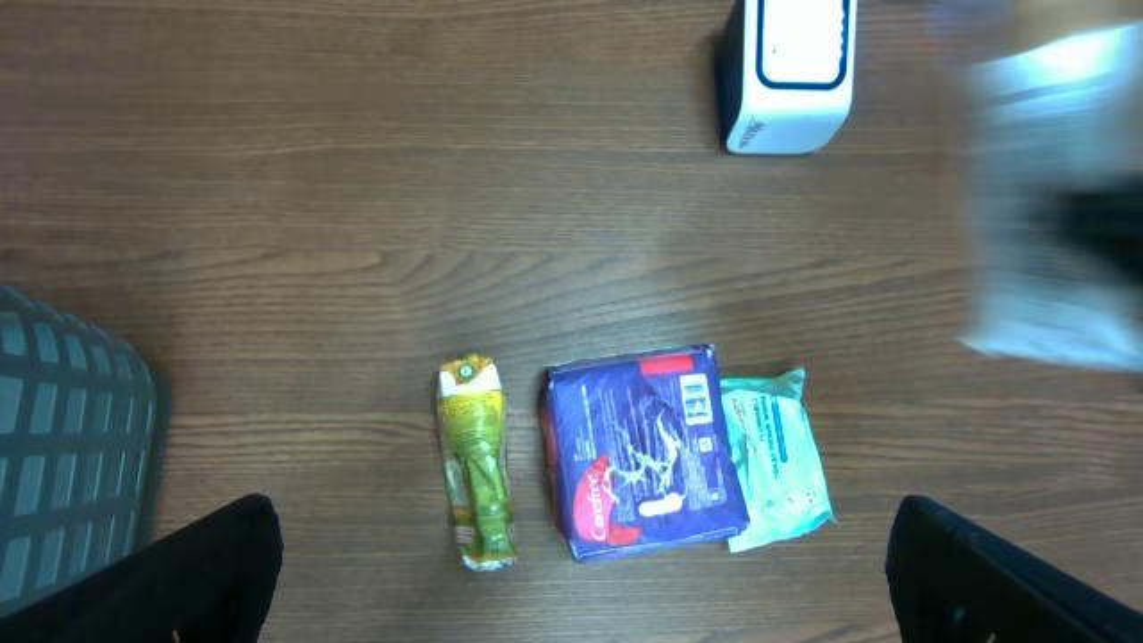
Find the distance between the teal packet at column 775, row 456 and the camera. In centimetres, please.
41.5 centimetres or so.
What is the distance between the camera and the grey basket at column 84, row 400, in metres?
0.312 metres or so.
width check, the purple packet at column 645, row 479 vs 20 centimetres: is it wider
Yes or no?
No.
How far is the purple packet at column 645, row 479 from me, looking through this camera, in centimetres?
37.6 centimetres.
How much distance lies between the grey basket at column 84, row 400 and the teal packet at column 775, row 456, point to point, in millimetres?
Close to 427 millimetres.
